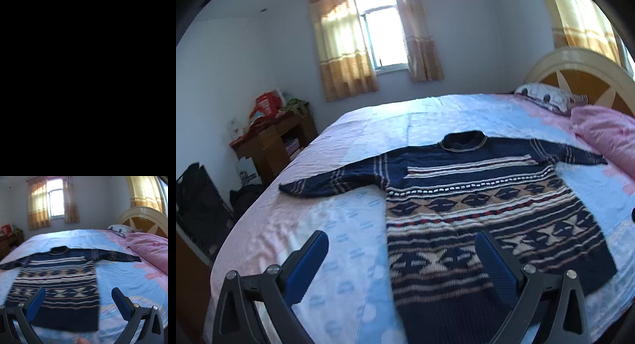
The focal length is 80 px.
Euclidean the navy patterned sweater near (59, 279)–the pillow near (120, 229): 99.3 centimetres
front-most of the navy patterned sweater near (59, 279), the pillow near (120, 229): the navy patterned sweater
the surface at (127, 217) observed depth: 113.3 centimetres
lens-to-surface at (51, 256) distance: 47.0 centimetres
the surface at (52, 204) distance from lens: 172.2 centimetres
